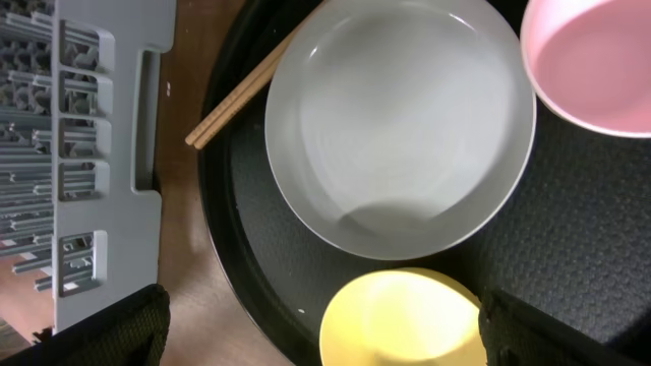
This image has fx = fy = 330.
**If the gripper moves 0.2 m forward, will its fingertips overshoot the black tray at pixel (561, 249)? Format: JSON**
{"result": true}

**To head to the yellow bowl at pixel (401, 315), should the pink cup at pixel (584, 36) move down or up in the image? Format: JSON**
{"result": "down"}

**To end up at the pink cup at pixel (584, 36), should the yellow bowl at pixel (401, 315) be nudged left or right? Format: JSON**
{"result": "right"}

**Where the yellow bowl at pixel (401, 315) currently is, that's where the black tray at pixel (561, 249) should go; what's the move in the camera's left/right, up/down and forward/back directions? I need it in m. Positive means right and up and forward. Format: JSON**
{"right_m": -0.086, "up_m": -0.057, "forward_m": 0.045}

